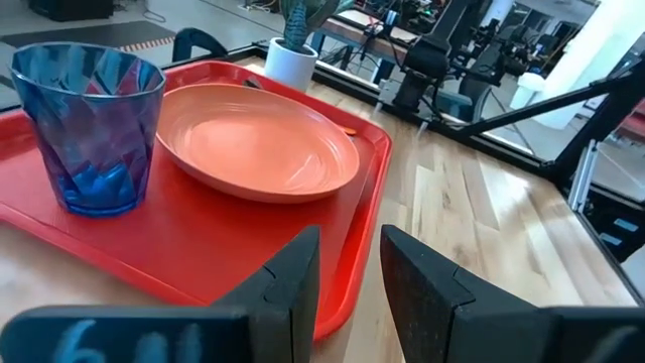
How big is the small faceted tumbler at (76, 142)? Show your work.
Actual size ≈ 12.5 cm
Edges: (65, 206), (93, 45)
Size in pixels = sqrt((93 - 65)^2 + (206 - 45)^2) = 163 px
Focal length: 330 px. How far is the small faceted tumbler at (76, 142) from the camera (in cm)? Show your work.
Distance from the camera = focal length * actual size / size in pixels = 330 * 12.5 / 163 = 25.3 cm
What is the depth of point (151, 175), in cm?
32.0
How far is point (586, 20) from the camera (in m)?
3.90
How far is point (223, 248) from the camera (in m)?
0.28
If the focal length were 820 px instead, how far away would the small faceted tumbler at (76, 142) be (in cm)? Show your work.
Distance from the camera = focal length * actual size / size in pixels = 820 * 12.5 / 163 = 62.9 cm
